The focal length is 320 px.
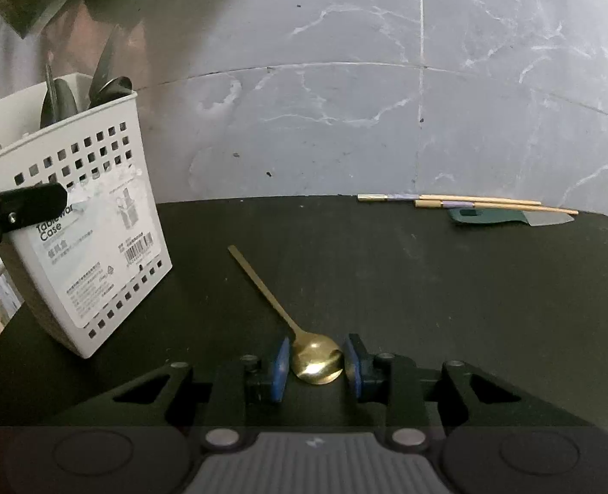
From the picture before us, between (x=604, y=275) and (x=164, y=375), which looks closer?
(x=164, y=375)

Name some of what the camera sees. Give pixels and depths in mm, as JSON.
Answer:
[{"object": "basket", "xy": [85, 236], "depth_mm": 160}, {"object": "gold spoon", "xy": [316, 362], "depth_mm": 150}, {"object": "green-handled knife", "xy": [505, 217], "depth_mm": 286}, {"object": "black tabletop", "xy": [441, 292], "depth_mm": 209}]

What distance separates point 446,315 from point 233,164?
25.5cm

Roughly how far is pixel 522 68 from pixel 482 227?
180 mm

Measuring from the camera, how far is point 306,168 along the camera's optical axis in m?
0.330

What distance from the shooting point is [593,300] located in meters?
0.182

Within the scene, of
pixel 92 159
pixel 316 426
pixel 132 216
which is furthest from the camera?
pixel 132 216

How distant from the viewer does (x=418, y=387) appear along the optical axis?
0.075m

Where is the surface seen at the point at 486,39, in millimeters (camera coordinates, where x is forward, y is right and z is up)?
(233, 172, 208)

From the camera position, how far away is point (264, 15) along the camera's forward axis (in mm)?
245

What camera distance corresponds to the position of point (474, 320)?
18.4 cm

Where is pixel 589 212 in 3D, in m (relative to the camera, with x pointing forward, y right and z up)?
(0.312, 0.382, 0.055)

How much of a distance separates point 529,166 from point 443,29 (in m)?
0.181

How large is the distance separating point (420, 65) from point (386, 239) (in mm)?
172

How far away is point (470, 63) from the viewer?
25.1cm

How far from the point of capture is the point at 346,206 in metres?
0.320

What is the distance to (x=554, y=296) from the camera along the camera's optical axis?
19.3 cm

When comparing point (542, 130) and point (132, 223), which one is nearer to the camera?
point (132, 223)
